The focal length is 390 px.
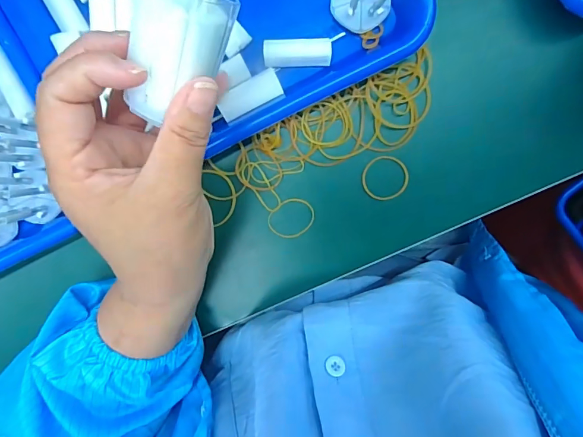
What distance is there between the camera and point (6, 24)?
0.253 m

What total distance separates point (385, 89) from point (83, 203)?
20.7cm

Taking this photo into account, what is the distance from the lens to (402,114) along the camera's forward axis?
0.932 feet

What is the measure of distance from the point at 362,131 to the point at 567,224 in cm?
42.5

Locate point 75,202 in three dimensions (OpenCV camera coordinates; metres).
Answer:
(-0.097, -0.007, 0.177)

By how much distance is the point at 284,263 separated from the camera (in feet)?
1.092

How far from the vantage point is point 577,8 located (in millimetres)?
247

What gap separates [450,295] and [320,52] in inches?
7.32

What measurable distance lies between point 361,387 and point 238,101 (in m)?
0.203

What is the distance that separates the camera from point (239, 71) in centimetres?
27.3

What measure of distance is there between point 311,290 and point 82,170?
209mm

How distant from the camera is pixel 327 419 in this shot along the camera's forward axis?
217mm

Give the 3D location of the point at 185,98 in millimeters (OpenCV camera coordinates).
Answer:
(-47, -53, 174)

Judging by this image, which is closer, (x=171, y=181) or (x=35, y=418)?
(x=171, y=181)

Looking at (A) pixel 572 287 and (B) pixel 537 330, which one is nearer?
(B) pixel 537 330

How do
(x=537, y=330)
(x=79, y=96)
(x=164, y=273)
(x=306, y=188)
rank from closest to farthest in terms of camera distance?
(x=79, y=96), (x=164, y=273), (x=537, y=330), (x=306, y=188)

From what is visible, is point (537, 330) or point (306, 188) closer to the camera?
point (537, 330)

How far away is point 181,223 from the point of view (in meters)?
0.187

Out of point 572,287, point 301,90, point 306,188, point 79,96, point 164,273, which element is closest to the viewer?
point 79,96

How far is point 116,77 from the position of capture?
0.544ft

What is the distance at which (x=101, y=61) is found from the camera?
16.3cm

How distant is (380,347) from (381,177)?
0.395ft

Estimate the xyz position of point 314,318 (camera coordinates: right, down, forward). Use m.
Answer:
(0.015, 0.066, 0.260)
